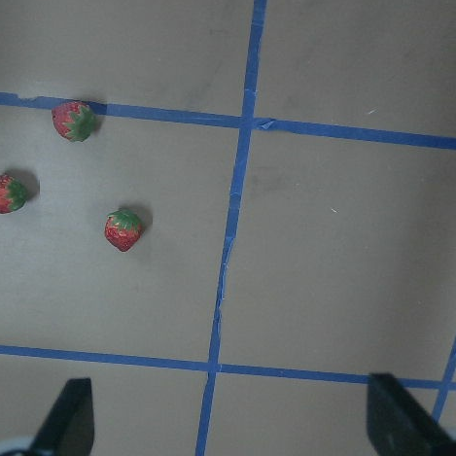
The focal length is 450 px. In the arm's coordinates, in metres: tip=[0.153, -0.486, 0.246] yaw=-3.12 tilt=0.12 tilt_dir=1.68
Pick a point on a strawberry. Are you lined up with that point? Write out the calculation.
Strawberry: at (73, 118)
Where the gripper would land: (205, 226)
Error right in the picture: about -0.100 m
Error up in the picture: about 0.096 m
Picture right, in the arm's axes = (cos(yaw), sin(yaw)) = (cos(-3.12), sin(-3.12)) = (-1.000, -0.022)
Picture up, in the arm's axes = (-sin(yaw), cos(yaw)) = (0.022, -1.000)
Move = error right * picture right + error up * picture up = -0.100 * (-1.000, -0.022) + 0.096 * (0.022, -1.000) = (0.102, -0.094) m
Goal = tip + move = (0.153, -0.486) + (0.102, -0.094) = (0.255, -0.580) m
Distance to move = sqrt(0.102^2 + (-0.094)^2) = 0.139 m
Lined up (within 0.02 m)? 0.139 >= 0.02, so no
